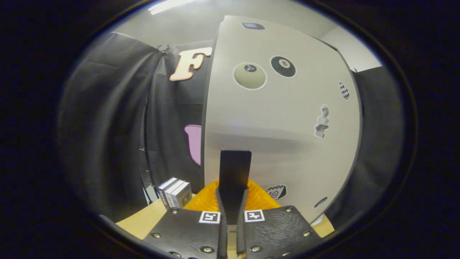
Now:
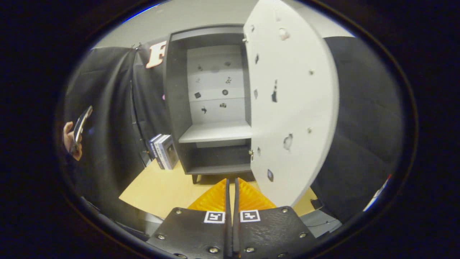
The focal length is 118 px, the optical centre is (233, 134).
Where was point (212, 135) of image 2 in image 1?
hidden
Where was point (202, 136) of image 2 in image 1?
hidden
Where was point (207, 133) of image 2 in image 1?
hidden
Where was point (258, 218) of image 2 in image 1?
on the gripper
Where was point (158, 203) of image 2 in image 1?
hidden
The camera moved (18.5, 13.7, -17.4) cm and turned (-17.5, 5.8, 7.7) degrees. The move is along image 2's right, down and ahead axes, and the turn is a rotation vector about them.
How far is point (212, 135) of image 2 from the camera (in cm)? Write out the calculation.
Match in image 1: hidden, so can't triangulate
Estimated depth ≈ 52.5 cm
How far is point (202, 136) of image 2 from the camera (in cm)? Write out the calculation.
Match in image 1: hidden, so can't triangulate
Estimated depth ≈ 50.6 cm
